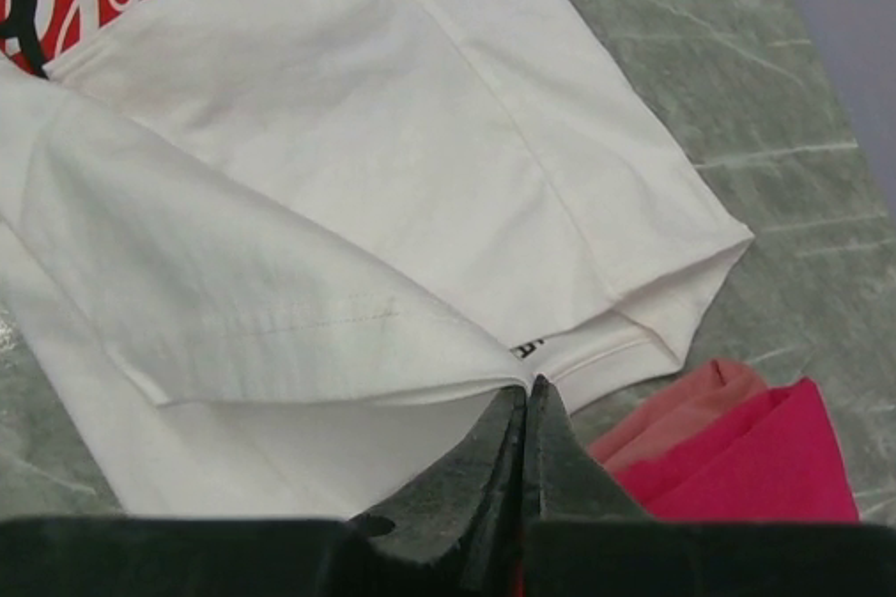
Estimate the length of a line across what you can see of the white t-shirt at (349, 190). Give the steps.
Physical span ≈ 29.3 cm
Opposite edges: (30, 343), (613, 65)
Apparent span = √((613 − 30)² + (343 − 65)²) = 646 px
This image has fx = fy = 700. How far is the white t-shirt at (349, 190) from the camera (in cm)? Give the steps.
Distance = focal length × physical span / apparent span = 700 × 29.3 / 646 = 31.7 cm
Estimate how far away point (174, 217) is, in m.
0.191
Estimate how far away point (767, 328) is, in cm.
39.2
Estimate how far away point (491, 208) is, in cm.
34.4
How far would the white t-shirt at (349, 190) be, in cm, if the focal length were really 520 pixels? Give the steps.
Distance = focal length × physical span / apparent span = 520 × 29.3 / 646 = 23.6 cm
